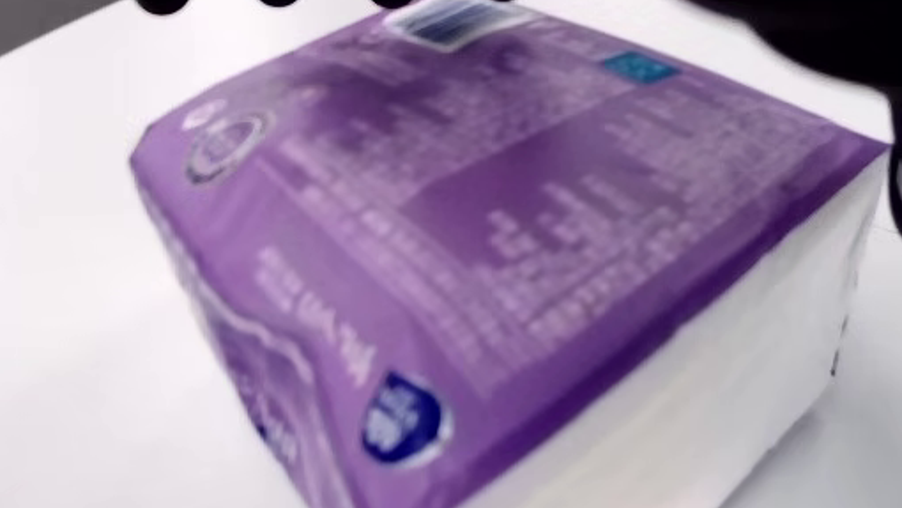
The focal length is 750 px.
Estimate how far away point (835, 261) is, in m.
0.10
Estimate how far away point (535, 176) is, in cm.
10.9
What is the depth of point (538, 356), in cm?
8.2
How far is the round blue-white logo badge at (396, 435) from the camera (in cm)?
8.6
